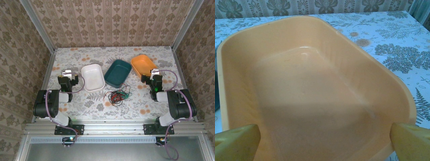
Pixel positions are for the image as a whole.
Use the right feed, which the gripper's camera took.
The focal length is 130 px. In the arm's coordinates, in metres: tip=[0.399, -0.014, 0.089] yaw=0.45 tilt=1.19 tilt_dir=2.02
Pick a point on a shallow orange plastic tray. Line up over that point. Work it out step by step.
Shallow orange plastic tray: pixel (315, 100)
Spot straight below the gripper: (326, 155)
Gap right in the picture ≈ -0.013 m
Gap up in the picture ≈ 0.072 m
Picture right, in the arm's axes = (cos(yaw), sin(yaw)) = (cos(0.45), sin(0.45)) = (0.900, 0.435)
Picture up, in the arm's axes = (-sin(yaw), cos(yaw)) = (-0.435, 0.900)
Move = gap right × picture right + gap up × picture up = -0.013 × (0.900, 0.435) + 0.072 × (-0.435, 0.900) = (-0.043, 0.059) m
Target = tip + move = (0.399, -0.014) + (-0.043, 0.059) = (0.356, 0.045) m
Length of the move = √((-0.043)² + 0.059²) = 0.073 m
Already lined up (within 0.02 m)? 0.073 ≥ 0.02, so no
